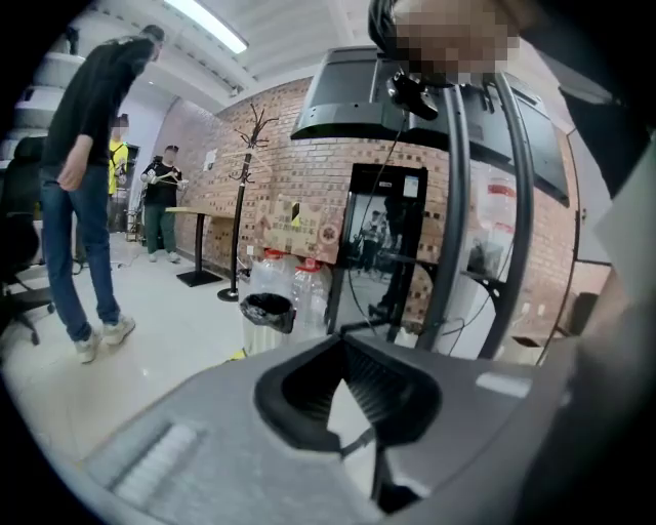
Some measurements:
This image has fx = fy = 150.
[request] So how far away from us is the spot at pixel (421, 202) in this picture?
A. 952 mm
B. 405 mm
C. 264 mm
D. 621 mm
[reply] D.
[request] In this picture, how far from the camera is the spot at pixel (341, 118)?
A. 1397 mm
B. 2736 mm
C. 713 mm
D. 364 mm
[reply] D.
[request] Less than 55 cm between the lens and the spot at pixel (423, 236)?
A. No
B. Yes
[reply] A.
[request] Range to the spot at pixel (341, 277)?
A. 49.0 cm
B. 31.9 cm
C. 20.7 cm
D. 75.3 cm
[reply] D.
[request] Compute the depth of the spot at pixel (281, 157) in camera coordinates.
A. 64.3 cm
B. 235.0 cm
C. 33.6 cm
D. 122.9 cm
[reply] D.
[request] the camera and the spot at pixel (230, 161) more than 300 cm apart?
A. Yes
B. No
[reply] B.
